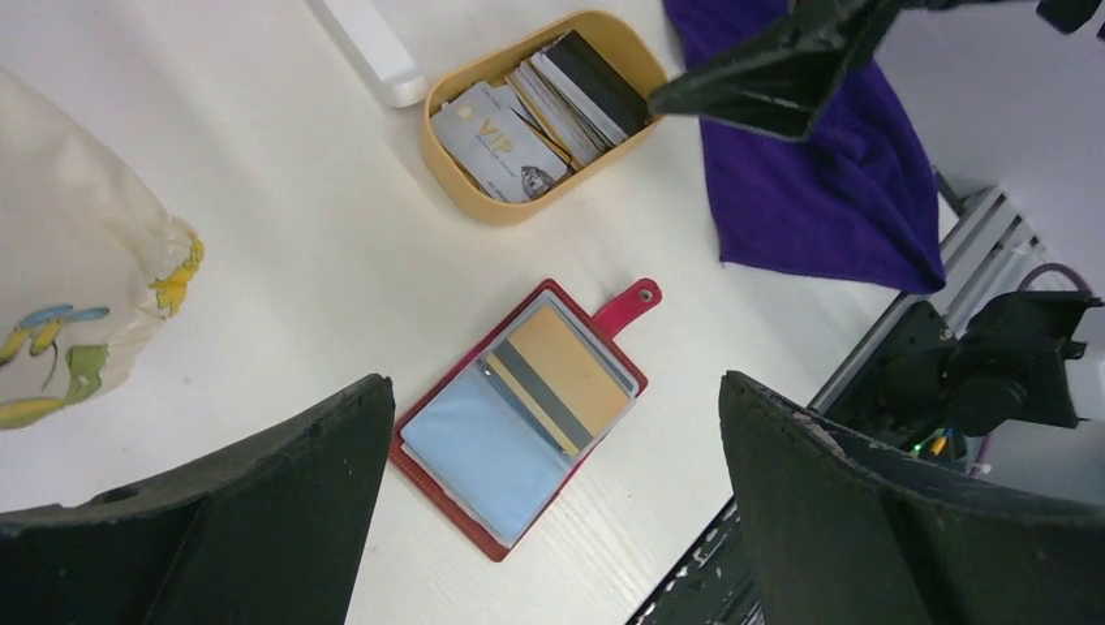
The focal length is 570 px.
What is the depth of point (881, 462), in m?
0.085
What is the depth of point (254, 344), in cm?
31.9
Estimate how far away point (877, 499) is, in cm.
7.4
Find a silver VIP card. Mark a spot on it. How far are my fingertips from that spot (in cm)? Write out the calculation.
Where the fingertips would meet: pixel (554, 385), depth ≈ 14.9 cm
Silver VIP card: pixel (497, 149), depth ≈ 37.6 cm
Ahead = object depth − fingertip depth = 37.6 − 14.9 = 22.7 cm
Right of the fingertips ≈ -4.1 cm
Down from the fingertips ≈ -12.9 cm
Distance = √(ahead² + right² + down²) = √(22.7² + (-4.1)² + (-12.9)²) = 26.4 cm
